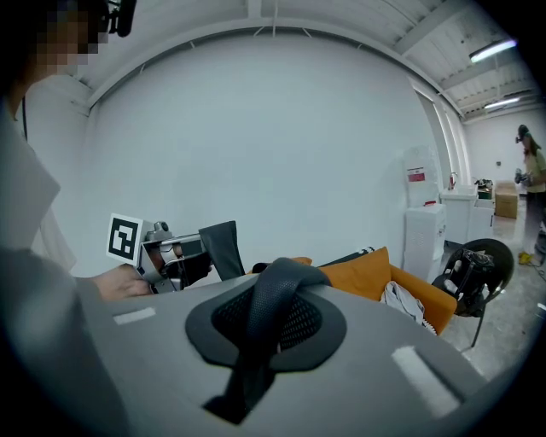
Input: What's the camera's distance to point column 316, row 160 (inches)?
Output: About 29.3 in.
Input: Point column 304, row 246: less than 58 in from camera?
Output: Yep.
Input: how far is it point column 322, row 143 to point column 316, row 160
I need it in inches.
Output: About 5.0 in.
Input: How far is point column 235, row 158 from me, looking through this camera (inches)?
Output: About 27.7 in.
Input: how far away is point column 245, row 213 from the camera in this shot
I need it in inches.
Output: About 29.0 in.
